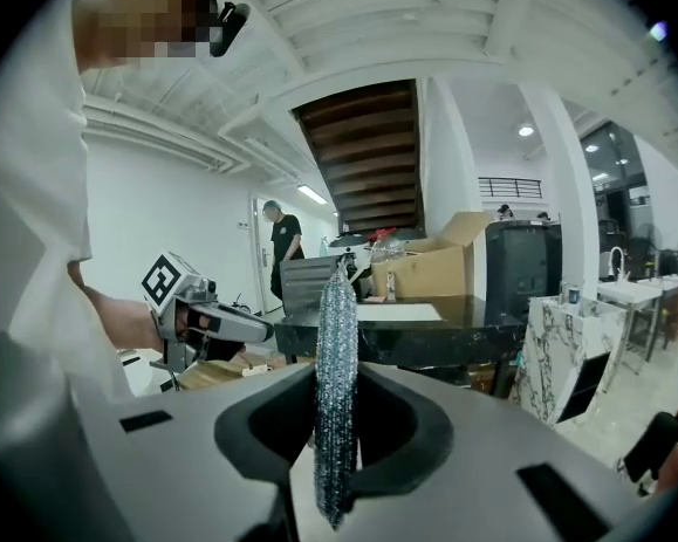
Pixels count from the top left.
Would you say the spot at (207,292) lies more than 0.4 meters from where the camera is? no
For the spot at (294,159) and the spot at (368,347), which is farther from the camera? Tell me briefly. The spot at (294,159), by depth.
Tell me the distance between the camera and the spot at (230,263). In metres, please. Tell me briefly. 2.3 meters, roughly.
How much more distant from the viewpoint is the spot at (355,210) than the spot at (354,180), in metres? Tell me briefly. About 0.5 meters.
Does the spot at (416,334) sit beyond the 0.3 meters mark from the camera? yes
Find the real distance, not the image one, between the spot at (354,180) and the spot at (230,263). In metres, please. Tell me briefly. Roughly 2.1 meters in a straight line.
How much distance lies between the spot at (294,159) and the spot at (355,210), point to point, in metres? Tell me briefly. roughly 1.3 meters
